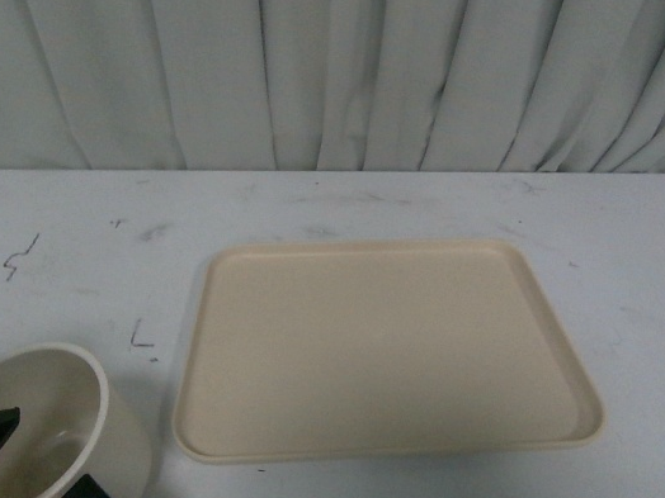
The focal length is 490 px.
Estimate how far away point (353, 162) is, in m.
0.611
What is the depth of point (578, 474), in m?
0.349
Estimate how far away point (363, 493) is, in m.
0.359
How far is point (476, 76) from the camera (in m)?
0.540
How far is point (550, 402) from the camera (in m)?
0.372
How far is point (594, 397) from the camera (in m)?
0.366
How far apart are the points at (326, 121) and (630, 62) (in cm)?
32.8
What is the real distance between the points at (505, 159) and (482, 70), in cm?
13.5
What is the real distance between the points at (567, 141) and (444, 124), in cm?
15.8
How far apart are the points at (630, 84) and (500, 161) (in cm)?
16.0
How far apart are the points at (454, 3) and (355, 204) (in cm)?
25.1
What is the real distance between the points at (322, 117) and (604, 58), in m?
0.307
